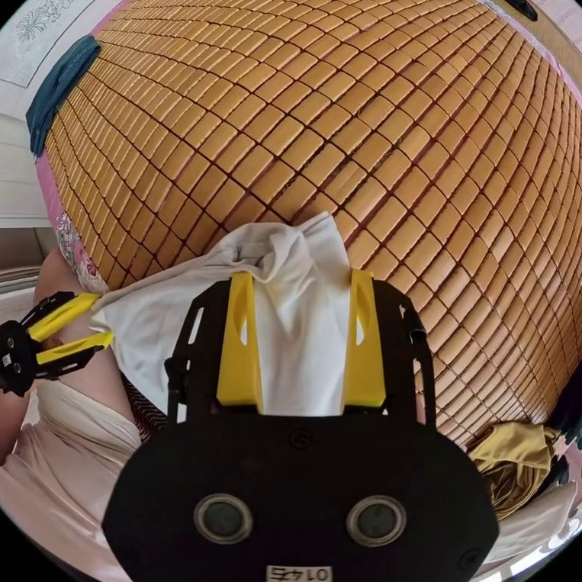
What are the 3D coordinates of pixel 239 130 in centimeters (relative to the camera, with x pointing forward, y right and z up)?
(14.9, -4.7, 13.9)

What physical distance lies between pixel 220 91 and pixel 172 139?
2.63 inches

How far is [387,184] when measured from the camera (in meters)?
0.145

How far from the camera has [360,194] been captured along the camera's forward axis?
0.492ft

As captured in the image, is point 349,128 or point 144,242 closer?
point 349,128

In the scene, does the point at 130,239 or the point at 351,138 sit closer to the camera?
the point at 351,138

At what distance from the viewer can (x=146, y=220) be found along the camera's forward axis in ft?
0.582

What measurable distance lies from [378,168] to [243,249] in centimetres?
12.7

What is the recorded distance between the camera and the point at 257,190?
0.521ft

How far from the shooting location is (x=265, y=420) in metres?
0.051

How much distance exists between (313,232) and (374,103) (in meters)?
0.133

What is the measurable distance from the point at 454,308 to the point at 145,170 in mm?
331

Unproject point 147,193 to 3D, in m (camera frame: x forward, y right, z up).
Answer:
(0.172, -0.147, 0.094)

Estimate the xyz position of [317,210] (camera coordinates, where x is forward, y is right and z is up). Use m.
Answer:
(0.157, 0.020, 0.062)

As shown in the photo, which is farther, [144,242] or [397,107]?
[144,242]

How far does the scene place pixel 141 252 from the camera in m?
0.185

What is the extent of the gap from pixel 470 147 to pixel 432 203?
8.0 cm

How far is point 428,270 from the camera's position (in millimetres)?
155

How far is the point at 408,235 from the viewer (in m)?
0.152

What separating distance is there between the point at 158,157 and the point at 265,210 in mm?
132

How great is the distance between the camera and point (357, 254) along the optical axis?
0.161 metres
